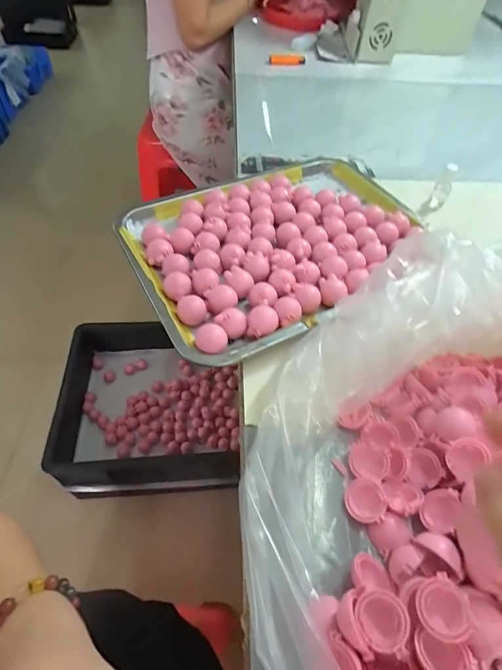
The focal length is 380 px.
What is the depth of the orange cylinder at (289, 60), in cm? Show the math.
Edge pixels: (268, 59), (305, 59)
Actual span: about 8.5 cm
Span in the image = 305 - 268 = 37 px
Distance = focal length * actual span / span in the image = 380 * 8.5 / 37 = 87.3 cm
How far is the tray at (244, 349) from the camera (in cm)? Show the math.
Edge pixels: (158, 320), (408, 207)
Actual span: about 33.3 cm
Span in the image = sqrt((408 - 158)^2 + (320 - 207)^2) = 274 px
Distance = focal length * actual span / span in the image = 380 * 33.3 / 274 = 46.2 cm
